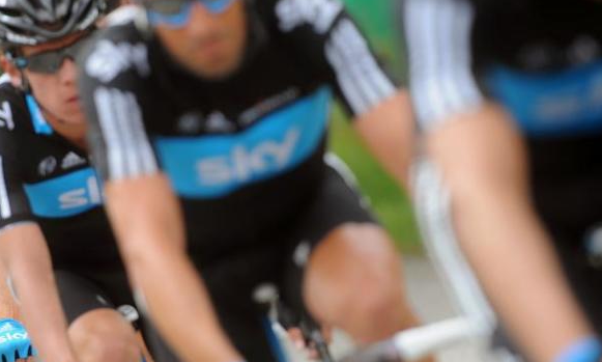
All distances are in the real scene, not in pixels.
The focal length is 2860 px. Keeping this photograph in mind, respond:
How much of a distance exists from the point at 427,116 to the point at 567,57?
1.61 ft

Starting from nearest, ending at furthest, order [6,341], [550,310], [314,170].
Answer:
[550,310]
[314,170]
[6,341]

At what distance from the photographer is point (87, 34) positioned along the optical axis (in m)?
10.6

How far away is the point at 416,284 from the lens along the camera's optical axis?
74.6 feet

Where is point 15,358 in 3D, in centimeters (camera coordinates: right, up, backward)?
(-115, -71, -1147)

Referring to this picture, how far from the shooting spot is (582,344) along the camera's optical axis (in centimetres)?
556

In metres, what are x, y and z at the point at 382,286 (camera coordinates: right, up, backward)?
(0.23, -0.30, -8.16)

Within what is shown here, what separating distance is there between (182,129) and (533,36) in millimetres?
1975

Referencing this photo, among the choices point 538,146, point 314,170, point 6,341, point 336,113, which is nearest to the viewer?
point 538,146

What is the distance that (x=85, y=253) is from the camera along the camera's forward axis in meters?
11.7

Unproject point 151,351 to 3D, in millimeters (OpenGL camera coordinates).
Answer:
(-629, -716, -12045)

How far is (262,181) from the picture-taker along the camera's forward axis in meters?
8.66

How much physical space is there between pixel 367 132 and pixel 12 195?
270 centimetres

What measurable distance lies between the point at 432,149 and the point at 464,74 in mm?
182

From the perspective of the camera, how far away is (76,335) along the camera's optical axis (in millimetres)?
10940

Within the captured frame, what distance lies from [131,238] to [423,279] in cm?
1535

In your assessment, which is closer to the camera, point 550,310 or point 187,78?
point 550,310

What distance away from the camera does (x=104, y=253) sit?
1170cm

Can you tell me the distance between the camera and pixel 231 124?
8.34 metres

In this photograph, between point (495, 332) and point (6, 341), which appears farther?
point (6, 341)

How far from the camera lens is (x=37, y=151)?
36.2ft

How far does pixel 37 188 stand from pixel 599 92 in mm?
4758

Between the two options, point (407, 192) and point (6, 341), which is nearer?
point (407, 192)
